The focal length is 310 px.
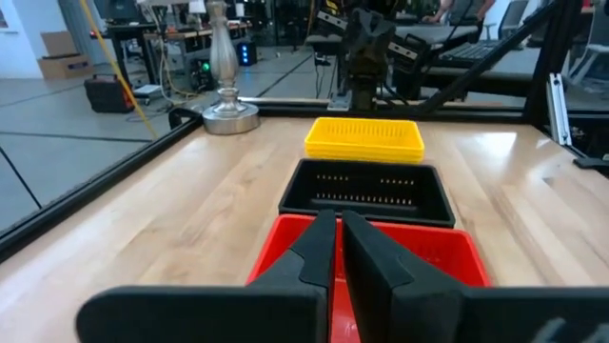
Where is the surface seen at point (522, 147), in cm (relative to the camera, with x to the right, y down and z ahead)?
(38.8, -4.9, 54.9)

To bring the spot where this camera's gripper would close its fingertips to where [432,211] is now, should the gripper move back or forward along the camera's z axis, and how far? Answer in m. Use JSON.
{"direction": "forward", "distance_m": 0.199}

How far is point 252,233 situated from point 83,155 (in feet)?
9.93

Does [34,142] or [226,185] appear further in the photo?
[34,142]

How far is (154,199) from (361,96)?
48.0cm

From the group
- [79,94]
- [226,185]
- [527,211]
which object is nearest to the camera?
[527,211]

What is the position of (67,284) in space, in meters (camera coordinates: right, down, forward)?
(-0.230, 0.105, 0.292)

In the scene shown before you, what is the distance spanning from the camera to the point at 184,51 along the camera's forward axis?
4183 millimetres

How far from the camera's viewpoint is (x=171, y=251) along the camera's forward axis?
33.0 cm

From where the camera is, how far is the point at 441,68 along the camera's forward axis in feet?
2.98

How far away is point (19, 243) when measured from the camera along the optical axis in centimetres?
33.7

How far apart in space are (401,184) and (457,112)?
0.42m

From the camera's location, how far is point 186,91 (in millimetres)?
4322

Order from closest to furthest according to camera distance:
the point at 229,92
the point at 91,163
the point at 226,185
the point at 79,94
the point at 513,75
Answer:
the point at 226,185, the point at 229,92, the point at 513,75, the point at 91,163, the point at 79,94

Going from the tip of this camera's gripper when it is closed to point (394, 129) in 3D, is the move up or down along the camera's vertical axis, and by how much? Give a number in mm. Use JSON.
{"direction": "up", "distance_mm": 88}

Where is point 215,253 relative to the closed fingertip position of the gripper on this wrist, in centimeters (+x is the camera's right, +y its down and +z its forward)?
(-10.7, 6.5, 21.6)

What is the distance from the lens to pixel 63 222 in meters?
0.38

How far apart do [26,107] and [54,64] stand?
1.24m

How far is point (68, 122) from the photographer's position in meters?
3.55

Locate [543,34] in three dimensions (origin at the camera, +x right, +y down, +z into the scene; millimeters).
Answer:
(467, -276, 602)

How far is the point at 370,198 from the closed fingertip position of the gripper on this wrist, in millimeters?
275

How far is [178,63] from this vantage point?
4.42m

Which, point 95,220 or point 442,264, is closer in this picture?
point 442,264

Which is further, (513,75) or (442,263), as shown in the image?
(513,75)

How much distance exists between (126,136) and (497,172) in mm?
3394

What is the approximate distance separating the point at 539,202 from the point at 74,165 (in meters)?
3.06

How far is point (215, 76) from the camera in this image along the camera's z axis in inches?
25.33
